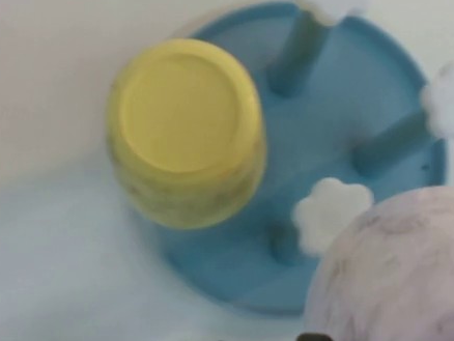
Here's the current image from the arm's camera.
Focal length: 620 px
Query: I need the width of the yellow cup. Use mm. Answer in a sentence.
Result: A gripper closing on the yellow cup needs an opening of about 57 millimetres.
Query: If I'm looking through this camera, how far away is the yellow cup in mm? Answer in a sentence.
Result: Measured from the camera, the yellow cup is 222 millimetres away.
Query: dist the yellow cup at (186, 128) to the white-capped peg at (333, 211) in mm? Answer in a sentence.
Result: The vector from the yellow cup to the white-capped peg has a length of 61 millimetres.
